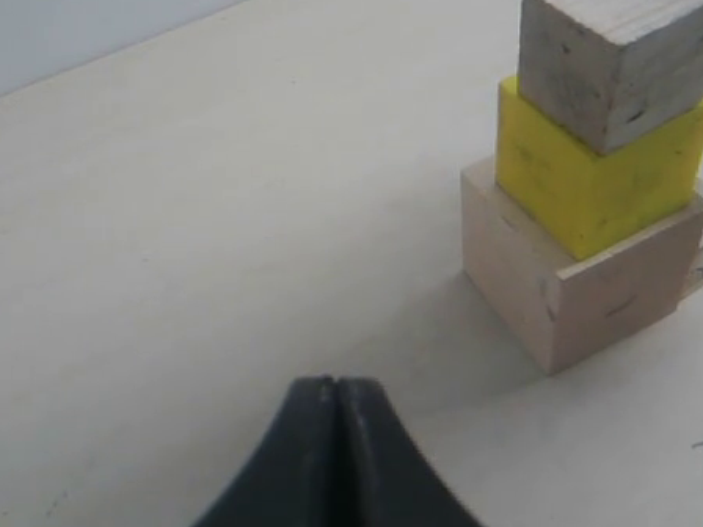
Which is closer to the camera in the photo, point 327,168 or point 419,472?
point 419,472

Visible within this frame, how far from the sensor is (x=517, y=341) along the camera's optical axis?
40.3 cm

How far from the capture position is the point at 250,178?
0.502 meters

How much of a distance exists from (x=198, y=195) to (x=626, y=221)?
10.86 inches

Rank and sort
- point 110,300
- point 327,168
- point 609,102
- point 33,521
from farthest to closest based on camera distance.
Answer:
point 327,168 → point 110,300 → point 33,521 → point 609,102

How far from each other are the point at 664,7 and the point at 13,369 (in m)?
0.366

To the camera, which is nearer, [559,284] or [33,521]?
[559,284]

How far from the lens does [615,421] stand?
37.1 centimetres

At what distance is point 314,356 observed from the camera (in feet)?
1.349

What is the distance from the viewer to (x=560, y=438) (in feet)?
1.208

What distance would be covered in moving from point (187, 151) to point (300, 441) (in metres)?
0.455

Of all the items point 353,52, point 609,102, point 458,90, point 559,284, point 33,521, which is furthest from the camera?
point 353,52

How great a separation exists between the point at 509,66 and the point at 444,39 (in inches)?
2.26

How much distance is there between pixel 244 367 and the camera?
0.412m

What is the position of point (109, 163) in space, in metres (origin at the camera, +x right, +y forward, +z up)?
(-0.167, 0.527, 0.069)

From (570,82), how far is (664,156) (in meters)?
0.058

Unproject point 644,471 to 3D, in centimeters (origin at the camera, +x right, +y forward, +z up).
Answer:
(13.0, 35.5, -9.2)

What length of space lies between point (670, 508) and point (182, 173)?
344mm

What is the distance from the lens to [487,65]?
21.63 inches

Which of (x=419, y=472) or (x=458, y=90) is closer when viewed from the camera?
(x=419, y=472)

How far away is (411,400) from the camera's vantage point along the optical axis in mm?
389

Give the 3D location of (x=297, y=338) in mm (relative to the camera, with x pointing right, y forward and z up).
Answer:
(-29, 419, -40)

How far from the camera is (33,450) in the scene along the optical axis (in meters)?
0.395
